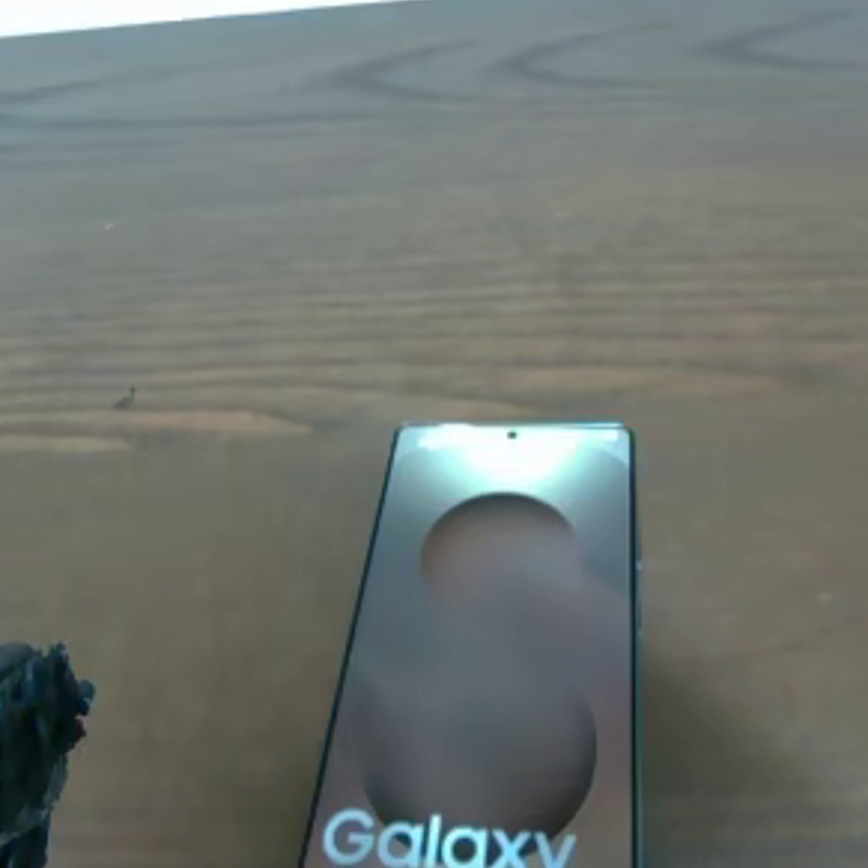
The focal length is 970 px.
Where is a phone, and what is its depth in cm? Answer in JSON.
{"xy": [475, 791], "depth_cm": 22.5}
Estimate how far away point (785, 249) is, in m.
0.382
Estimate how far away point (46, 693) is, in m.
0.096
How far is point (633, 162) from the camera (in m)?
0.434
